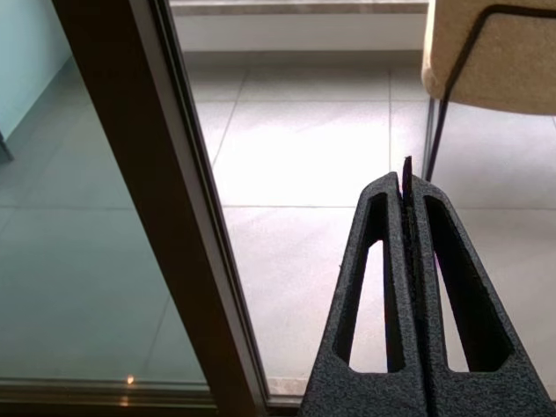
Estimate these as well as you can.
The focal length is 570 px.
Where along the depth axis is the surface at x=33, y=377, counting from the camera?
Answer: I'd estimate 127 centimeters.
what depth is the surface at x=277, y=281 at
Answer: Depth: 159 centimeters.
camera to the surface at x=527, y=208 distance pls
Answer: It's 167 centimeters away.
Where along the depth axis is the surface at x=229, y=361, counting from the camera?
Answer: Estimated at 106 centimeters.
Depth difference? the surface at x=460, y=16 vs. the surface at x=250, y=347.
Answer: That's about 17 centimeters.
